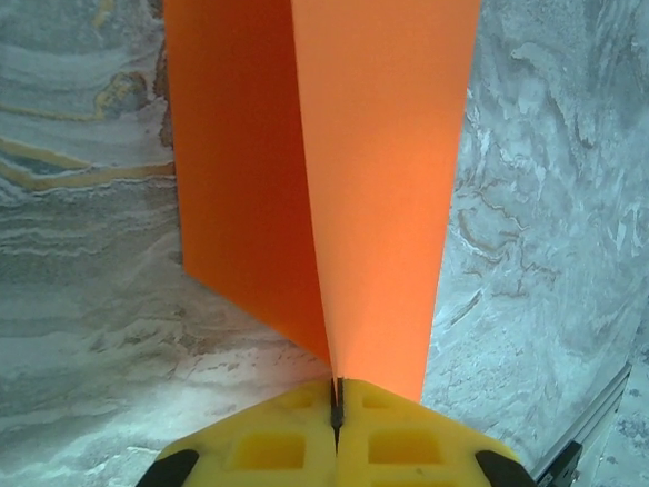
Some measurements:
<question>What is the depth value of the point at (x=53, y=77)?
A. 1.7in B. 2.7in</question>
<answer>B. 2.7in</answer>
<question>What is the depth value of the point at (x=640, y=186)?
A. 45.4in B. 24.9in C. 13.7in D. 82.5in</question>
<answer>C. 13.7in</answer>
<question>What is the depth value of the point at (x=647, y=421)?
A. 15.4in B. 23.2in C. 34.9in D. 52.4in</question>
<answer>B. 23.2in</answer>
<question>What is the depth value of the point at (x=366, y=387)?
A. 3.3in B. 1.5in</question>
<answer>A. 3.3in</answer>
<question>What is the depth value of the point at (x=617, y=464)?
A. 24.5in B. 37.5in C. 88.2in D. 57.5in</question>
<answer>A. 24.5in</answer>
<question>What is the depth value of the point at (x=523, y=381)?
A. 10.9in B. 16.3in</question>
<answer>A. 10.9in</answer>
